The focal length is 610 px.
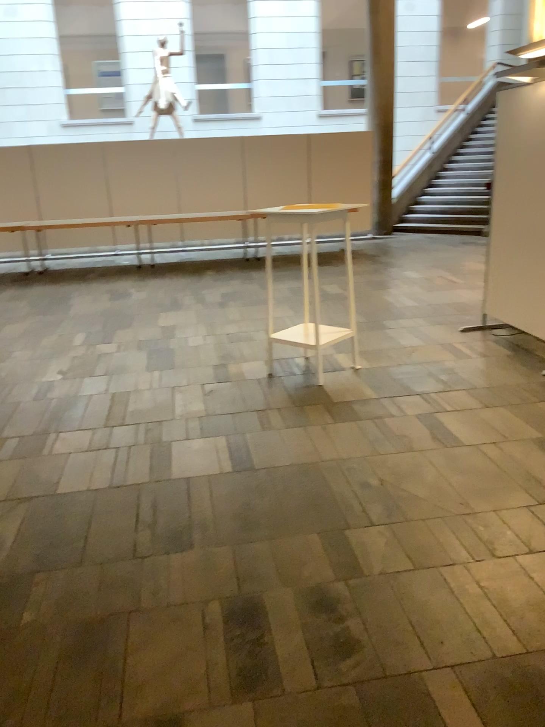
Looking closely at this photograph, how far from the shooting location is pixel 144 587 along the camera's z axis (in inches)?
88.7

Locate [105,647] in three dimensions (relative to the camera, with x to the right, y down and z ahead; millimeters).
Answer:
(-552, 936, 1981)

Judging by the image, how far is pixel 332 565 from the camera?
233cm

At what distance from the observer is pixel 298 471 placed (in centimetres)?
303

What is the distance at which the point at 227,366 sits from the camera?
15.3 ft

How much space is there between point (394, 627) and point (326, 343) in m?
3.13

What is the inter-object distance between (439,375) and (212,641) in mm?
2772

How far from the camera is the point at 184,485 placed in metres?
2.95

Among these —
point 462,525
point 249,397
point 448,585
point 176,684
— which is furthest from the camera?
point 249,397

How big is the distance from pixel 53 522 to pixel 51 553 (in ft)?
0.77

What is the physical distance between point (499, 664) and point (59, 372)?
379cm

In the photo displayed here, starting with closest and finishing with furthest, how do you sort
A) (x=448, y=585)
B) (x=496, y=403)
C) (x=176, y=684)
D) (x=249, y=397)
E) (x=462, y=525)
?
(x=176, y=684) → (x=448, y=585) → (x=462, y=525) → (x=496, y=403) → (x=249, y=397)

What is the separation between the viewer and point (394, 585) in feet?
7.22

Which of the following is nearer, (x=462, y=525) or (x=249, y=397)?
(x=462, y=525)

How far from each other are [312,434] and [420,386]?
102 cm

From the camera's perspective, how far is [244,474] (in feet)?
9.95

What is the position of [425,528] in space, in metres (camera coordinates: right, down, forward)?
(0.63, 0.70, 2.52)

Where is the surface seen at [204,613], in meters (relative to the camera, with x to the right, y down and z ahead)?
(-0.24, 0.88, 2.11)

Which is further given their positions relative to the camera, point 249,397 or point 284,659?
point 249,397

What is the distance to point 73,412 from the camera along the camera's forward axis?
393 centimetres

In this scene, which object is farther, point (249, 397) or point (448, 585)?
point (249, 397)

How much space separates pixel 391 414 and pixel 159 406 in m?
1.50

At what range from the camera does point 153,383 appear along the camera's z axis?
4387mm
